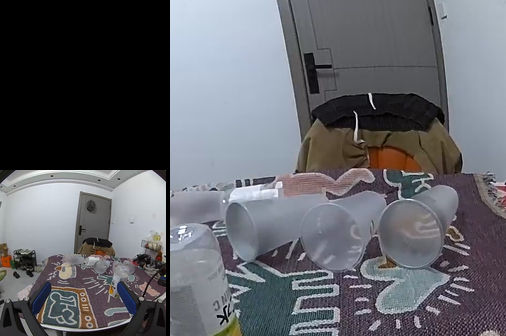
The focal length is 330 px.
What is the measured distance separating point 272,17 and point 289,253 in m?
1.67

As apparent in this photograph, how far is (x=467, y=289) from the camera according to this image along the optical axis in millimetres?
346

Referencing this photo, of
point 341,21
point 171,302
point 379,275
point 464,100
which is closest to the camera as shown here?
point 171,302

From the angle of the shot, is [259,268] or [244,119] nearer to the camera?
[259,268]

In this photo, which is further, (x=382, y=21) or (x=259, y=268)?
(x=382, y=21)

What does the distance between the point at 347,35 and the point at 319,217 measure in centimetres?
163.4

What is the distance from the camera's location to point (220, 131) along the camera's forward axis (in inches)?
74.99

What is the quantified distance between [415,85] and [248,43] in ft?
3.21

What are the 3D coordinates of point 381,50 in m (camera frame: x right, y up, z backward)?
(0.283, 0.686, -1.838)

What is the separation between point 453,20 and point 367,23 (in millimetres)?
493

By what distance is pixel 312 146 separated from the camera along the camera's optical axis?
1242mm

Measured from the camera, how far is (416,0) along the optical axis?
1.76 meters

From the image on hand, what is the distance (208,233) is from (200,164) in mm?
1872

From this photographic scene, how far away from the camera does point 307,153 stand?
1255 mm

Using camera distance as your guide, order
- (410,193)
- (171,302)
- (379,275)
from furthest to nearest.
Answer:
(410,193) > (379,275) > (171,302)

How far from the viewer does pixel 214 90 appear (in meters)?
1.84

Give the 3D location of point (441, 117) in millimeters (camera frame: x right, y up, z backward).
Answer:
(399, 205, -1213)

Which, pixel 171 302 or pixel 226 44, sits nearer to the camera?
pixel 171 302

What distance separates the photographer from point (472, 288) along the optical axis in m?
0.35

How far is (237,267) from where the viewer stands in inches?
16.48

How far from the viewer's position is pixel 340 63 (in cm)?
184.5

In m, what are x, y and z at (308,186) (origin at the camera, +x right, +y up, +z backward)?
(-0.059, -0.038, -0.658)

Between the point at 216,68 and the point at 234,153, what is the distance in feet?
1.78
